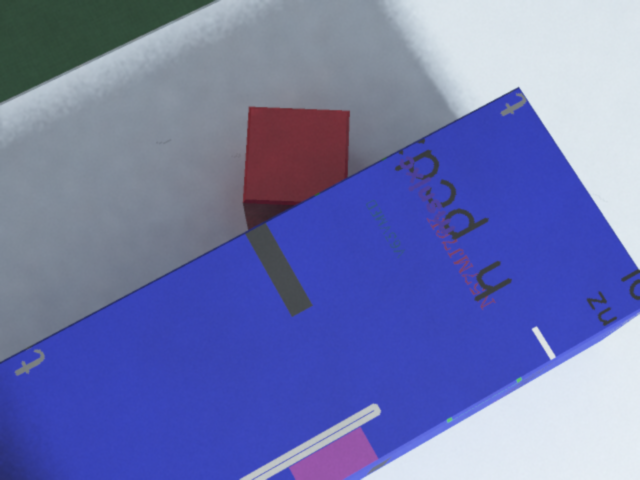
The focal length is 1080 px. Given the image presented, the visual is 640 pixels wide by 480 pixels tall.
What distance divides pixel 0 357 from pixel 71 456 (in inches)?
3.47

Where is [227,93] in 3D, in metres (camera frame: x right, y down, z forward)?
(-0.034, -0.055, 0.404)

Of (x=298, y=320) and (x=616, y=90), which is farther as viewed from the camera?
(x=616, y=90)

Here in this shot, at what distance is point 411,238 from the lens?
31.9 cm

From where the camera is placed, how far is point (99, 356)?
30.9cm

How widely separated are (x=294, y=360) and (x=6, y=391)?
82mm

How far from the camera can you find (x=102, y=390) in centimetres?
30.7

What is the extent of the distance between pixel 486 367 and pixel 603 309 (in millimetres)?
39

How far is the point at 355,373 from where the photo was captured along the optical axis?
1.012ft

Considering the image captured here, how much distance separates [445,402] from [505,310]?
0.032m

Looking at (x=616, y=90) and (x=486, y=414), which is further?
(x=616, y=90)

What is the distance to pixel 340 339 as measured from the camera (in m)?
0.311

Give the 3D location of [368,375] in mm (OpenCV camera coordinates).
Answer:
(14, 39, 308)

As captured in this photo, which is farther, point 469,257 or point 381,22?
point 381,22

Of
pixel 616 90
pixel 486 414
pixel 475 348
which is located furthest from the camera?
pixel 616 90

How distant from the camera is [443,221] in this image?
1.053ft

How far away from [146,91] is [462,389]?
173 mm

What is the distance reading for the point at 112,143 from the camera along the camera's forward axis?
1.306ft

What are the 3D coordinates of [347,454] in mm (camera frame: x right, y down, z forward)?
(8, 60, 302)

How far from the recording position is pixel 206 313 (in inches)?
12.32

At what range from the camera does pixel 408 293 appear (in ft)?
1.033

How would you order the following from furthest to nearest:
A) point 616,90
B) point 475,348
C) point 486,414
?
point 616,90 > point 486,414 > point 475,348

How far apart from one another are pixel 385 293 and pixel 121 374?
0.260ft
